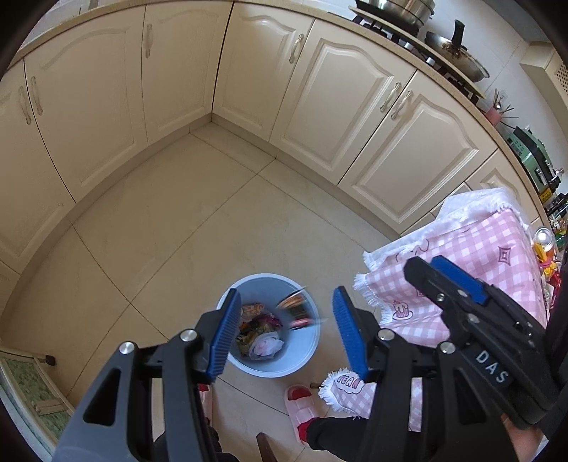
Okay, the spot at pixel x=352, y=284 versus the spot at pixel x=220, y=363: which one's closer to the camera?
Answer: Out of the spot at pixel x=352, y=284 and the spot at pixel x=220, y=363, closest to the camera is the spot at pixel x=220, y=363.
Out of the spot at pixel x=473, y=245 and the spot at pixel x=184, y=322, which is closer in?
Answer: Between the spot at pixel x=473, y=245 and the spot at pixel x=184, y=322, the lens is nearest to the spot at pixel x=473, y=245.
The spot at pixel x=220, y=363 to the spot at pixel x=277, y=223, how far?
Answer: The Euclidean distance from the spot at pixel x=220, y=363 to the spot at pixel x=277, y=223 measures 85.0 centimetres.
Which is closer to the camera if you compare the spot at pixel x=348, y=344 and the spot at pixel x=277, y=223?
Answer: The spot at pixel x=348, y=344 and the spot at pixel x=277, y=223 differ in depth, and the closer of them is the spot at pixel x=348, y=344.
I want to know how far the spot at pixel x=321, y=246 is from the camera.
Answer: The spot at pixel x=321, y=246 sits 92.5 centimetres from the camera.
